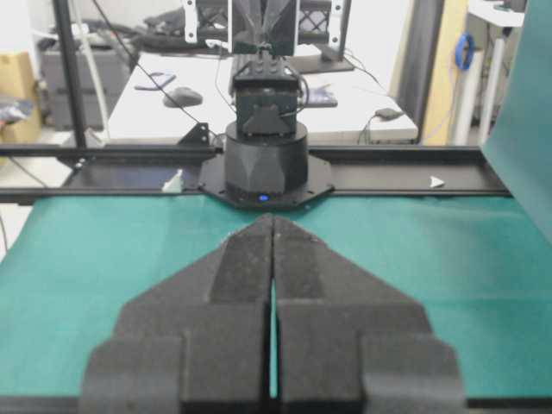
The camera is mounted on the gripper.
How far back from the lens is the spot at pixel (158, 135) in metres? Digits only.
1.069
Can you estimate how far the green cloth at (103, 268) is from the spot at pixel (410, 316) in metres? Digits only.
0.613
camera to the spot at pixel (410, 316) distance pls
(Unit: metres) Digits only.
0.091
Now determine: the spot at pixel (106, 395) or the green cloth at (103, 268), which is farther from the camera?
green cloth at (103, 268)
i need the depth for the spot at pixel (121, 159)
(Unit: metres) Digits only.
0.935
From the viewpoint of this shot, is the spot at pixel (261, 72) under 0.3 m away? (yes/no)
No.
